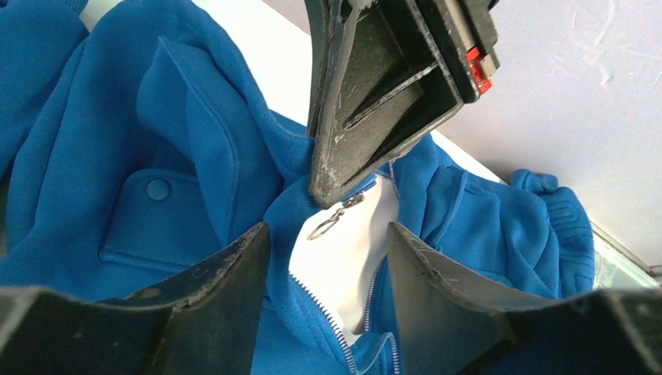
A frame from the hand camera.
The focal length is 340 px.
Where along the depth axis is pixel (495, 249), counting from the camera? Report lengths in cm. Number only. 39.5
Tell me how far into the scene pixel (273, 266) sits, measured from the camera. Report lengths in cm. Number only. 14.8
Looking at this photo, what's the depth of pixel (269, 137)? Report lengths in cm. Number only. 15.2
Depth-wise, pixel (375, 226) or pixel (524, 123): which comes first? pixel (375, 226)
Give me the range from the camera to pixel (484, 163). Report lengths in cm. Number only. 55.5
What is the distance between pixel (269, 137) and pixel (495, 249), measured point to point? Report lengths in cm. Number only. 34.1
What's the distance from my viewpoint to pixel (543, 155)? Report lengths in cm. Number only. 51.1
